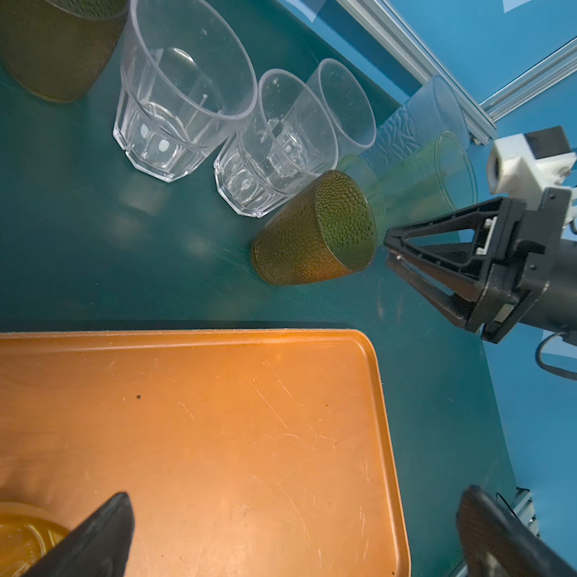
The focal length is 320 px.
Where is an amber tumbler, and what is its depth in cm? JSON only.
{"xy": [316, 243], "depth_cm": 23.7}
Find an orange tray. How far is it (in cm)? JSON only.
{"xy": [236, 425], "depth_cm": 25.6}
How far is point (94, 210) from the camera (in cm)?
22.5
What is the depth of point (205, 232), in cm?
27.9
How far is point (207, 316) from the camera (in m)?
0.263
